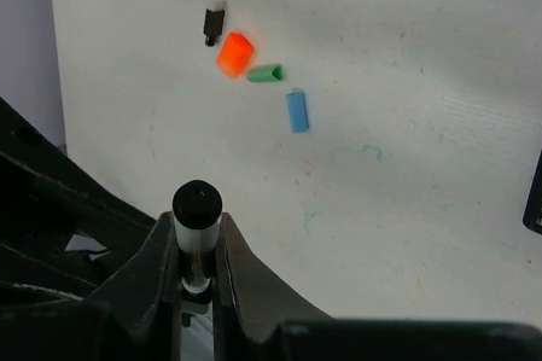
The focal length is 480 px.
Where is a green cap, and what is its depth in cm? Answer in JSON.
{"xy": [269, 73], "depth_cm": 36.9}
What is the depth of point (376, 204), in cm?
33.1
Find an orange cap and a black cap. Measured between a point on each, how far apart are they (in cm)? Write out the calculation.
Orange cap: pixel (237, 51), depth ≈ 39.0 cm
Black cap: pixel (197, 204), depth ≈ 12.0 cm
Difference in the image plane ≈ 8.4 cm
Depth difference = 39.0 - 12.0 = 27.0 cm
Total distance = √(difference in the image plane² + depth difference²) = √(8.4² + 27.0²) = 28.3 cm
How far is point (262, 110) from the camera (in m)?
0.399
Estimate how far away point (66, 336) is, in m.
0.038
